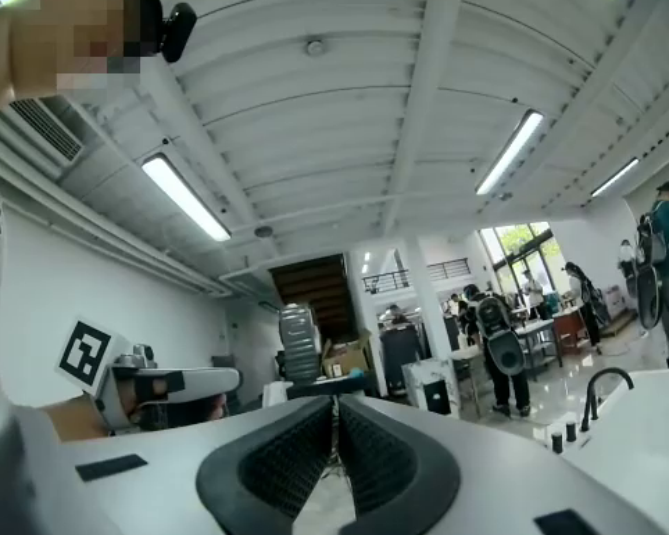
How far does pixel x=147, y=300 lie from the point of view of this shot?
(A) 3.37 m (B) 2.14 m
(B) 2.14 m
Farther one, pixel x=238, y=352 or pixel x=210, y=265?
(A) pixel x=210, y=265 (B) pixel x=238, y=352
(B) pixel x=238, y=352
Give me the range from the camera to pixel x=317, y=275.
(A) 3.75 m (B) 1.91 m
(A) 3.75 m
Less than 1 m between the lens and pixel x=286, y=136?
(A) Yes (B) No
(B) No
I'd like the distance from the camera to pixel x=164, y=290.
(A) 4.42 m (B) 2.50 m
(B) 2.50 m
What's the depth of pixel x=311, y=365 in this frame?
(A) 1.28 m (B) 2.81 m (C) 0.58 m (D) 6.16 m
(B) 2.81 m
how far pixel x=147, y=300 from pixel x=164, y=290
(A) 0.64 m (B) 0.37 m (C) 0.21 m
(B) 0.37 m
